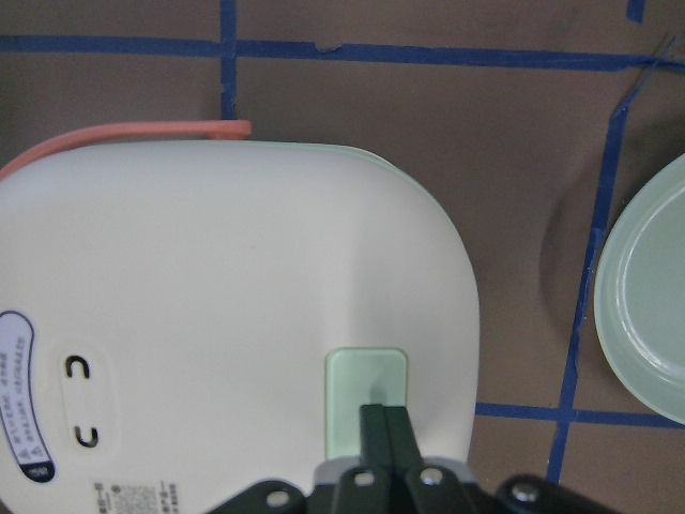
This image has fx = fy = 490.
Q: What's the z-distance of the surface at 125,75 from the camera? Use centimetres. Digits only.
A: 31.7
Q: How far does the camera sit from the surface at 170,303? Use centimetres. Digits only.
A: 15.7
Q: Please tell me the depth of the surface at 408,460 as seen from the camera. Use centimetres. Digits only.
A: 12.4
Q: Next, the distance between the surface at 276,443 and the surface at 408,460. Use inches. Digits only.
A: 2.3
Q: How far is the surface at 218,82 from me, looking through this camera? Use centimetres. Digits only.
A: 31.5
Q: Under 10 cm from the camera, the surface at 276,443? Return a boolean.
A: False
